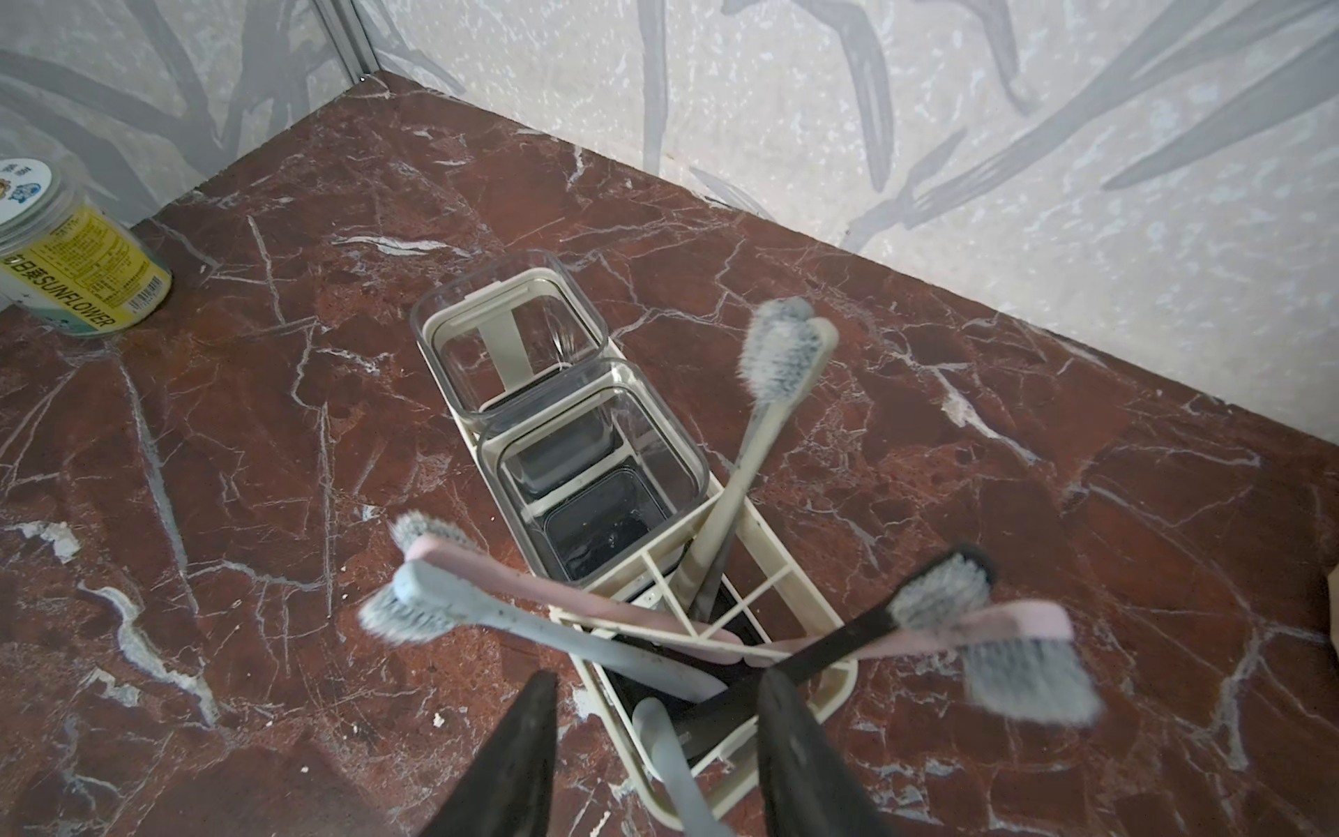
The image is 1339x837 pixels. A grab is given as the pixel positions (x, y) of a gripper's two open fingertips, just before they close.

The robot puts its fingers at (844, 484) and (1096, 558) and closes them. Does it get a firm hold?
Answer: No

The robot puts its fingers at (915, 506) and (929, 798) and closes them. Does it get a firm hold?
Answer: Yes

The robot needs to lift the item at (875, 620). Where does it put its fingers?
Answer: [[863, 504], [986, 834]]

